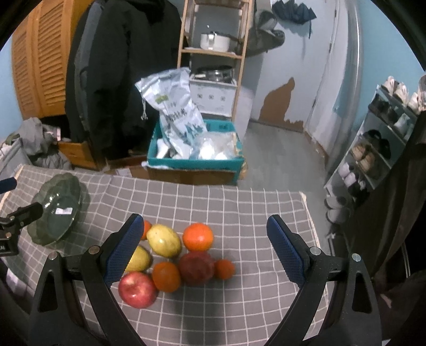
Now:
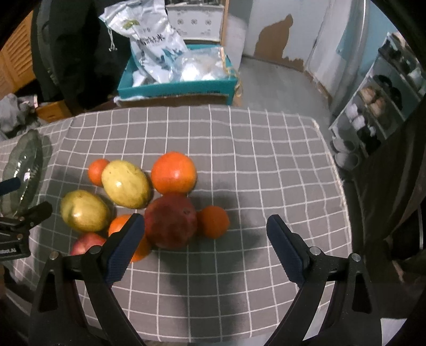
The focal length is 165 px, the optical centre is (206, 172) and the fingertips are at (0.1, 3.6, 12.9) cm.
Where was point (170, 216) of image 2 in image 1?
[198, 264]
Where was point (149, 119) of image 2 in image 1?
[178, 193]
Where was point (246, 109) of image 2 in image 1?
[249, 189]
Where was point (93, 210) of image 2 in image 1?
[141, 257]
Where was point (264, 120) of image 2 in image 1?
[262, 198]
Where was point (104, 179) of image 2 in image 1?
[150, 236]
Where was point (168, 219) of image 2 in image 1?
[197, 265]
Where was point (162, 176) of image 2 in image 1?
[191, 239]
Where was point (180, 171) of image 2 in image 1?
[204, 236]
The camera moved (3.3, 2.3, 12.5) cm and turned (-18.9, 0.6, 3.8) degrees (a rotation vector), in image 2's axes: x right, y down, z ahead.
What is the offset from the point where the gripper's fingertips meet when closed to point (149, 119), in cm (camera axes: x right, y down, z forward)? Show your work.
Match in image 1: (178, 193)
Lens distortion: too large to triangulate
Depth ~ 29.1 cm
Right of the camera ~ -10.8 cm
Down from the camera ~ -10.1 cm
From the fingertips = (right, down, depth) - fingertips = (-10.8, -10.1, 29.1) - (0.1, 3.6, 12.9) = (-10.9, -13.7, 16.2) cm
Would the fingertips close on that exact spot? no
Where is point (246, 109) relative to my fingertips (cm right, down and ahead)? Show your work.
Match in image 1: (249, 189)
Lens distortion: too large to triangulate
Depth ~ 31.4 cm
Right of the camera ~ 8.2 cm
Down from the camera ~ -12.8 cm
From the fingertips = (right, down, depth) - fingertips = (8.2, -12.8, 31.4) - (0.1, 3.6, 12.9) = (8.1, -16.4, 18.5) cm
Would the fingertips close on that exact spot? no
